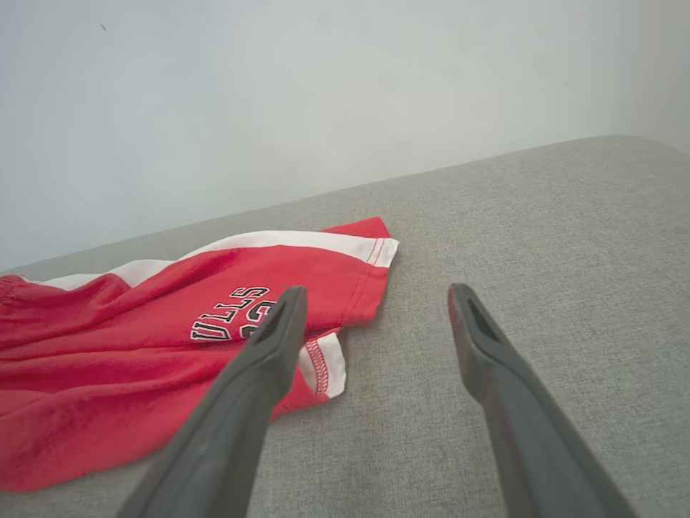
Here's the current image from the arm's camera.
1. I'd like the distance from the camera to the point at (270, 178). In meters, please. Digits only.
0.621
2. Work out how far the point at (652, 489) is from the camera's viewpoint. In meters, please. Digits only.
0.111
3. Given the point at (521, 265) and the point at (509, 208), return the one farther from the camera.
point at (509, 208)
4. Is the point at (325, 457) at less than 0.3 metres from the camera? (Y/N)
Y
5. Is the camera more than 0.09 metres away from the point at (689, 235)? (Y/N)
Y
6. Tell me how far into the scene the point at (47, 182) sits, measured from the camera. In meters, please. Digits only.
0.651
